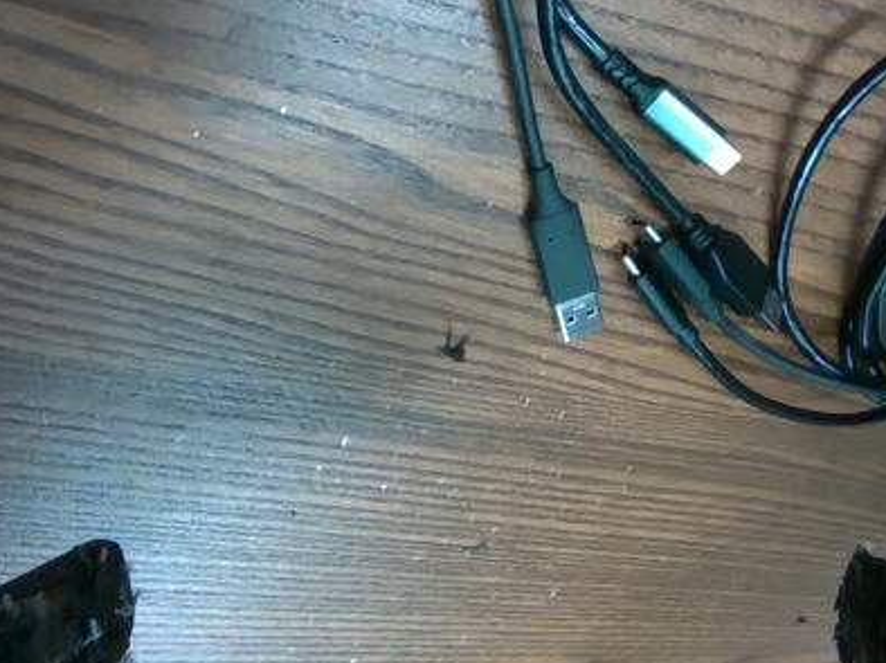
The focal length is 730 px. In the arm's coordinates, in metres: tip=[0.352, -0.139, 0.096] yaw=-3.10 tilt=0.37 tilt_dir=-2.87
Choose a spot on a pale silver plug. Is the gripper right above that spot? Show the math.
Pale silver plug: pixel (686, 131)
Where the gripper would land: (349, 318)
Gap right in the image ≈ 0.090 m
Gap up in the image ≈ 0.044 m
Image right, in the arm's axes = (cos(yaw), sin(yaw)) = (cos(-3.10), sin(-3.10)) = (-0.999, -0.042)
Image up, in the arm's axes = (-sin(yaw), cos(yaw)) = (0.042, -0.999)
Move = gap right × image right + gap up × image up = 0.090 × (-0.999, -0.042) + 0.044 × (0.042, -0.999) = (-0.088, -0.048) m
New position = tip + move = (0.352, -0.139) + (-0.088, -0.048) = (0.264, -0.187) m
Distance to move = √((-0.088)² + (-0.048)²) = 0.100 m
Lined up (within 0.02 m)? 0.100 ≥ 0.02, so no
